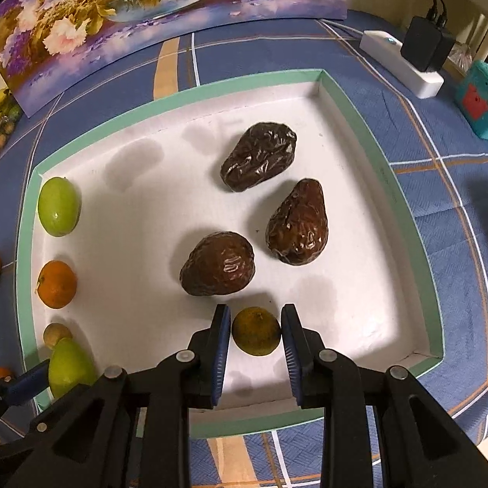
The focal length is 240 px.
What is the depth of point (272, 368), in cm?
12.9
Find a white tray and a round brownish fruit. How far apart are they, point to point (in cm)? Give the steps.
White tray: at (145, 172), depth ≈ 16.8 cm
Round brownish fruit: at (255, 329), depth ≈ 11.3 cm
Offset across the image ≈ 13.3 cm
Depth offset = 16.8 - 11.3 = 5.5 cm
Distance = √(offset across the image² + depth offset²) = √(13.3² + 5.5²) = 14.4 cm
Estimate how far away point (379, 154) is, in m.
0.130
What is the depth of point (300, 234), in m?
0.116
